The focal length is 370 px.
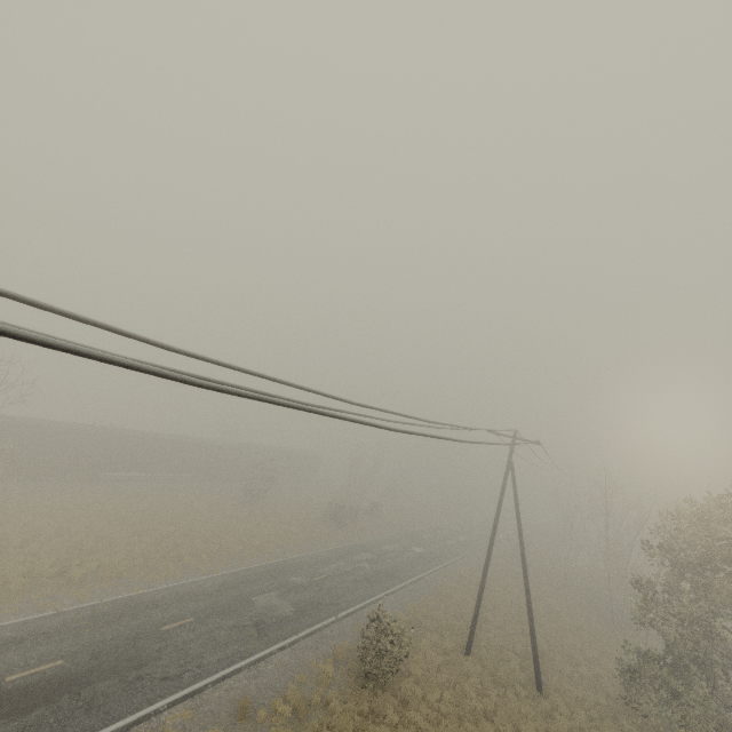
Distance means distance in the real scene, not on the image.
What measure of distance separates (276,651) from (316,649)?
2.01m

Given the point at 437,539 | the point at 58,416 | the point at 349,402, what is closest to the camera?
the point at 349,402

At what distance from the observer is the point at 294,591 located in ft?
71.8

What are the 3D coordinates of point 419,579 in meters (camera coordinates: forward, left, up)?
(28.95, -4.21, -16.87)

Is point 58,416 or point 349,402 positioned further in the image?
point 58,416

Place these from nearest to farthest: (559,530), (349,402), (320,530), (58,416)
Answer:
(349,402) → (320,530) → (559,530) → (58,416)

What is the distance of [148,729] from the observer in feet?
37.4

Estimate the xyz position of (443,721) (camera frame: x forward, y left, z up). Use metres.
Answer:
(14.29, -3.01, -13.86)

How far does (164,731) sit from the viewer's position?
37.6 feet

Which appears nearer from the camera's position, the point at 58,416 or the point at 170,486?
the point at 170,486

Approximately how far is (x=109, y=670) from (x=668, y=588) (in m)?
23.4

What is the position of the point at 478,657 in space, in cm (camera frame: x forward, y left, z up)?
(2011, -619, -1599)

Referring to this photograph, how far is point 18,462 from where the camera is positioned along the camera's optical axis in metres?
29.2

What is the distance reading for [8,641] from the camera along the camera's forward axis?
1339 cm

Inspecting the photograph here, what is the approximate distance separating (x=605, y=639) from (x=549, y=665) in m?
8.46

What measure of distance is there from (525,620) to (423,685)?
1267 centimetres

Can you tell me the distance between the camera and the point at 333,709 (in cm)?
1381

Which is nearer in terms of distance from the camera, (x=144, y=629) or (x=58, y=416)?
(x=144, y=629)
